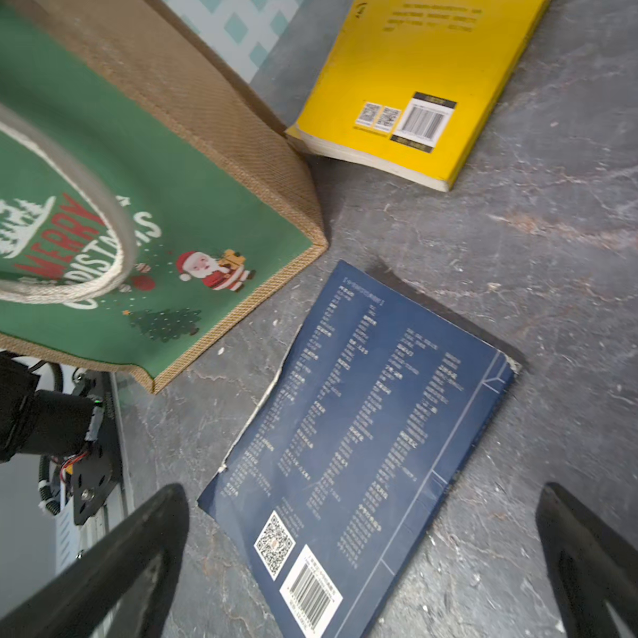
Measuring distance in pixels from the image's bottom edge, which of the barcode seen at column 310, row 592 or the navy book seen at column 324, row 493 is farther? The navy book.
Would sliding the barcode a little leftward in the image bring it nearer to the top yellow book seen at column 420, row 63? No.
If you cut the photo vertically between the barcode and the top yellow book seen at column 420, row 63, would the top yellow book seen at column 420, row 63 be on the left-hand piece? No.
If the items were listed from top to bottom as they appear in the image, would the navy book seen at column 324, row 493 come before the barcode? Yes.
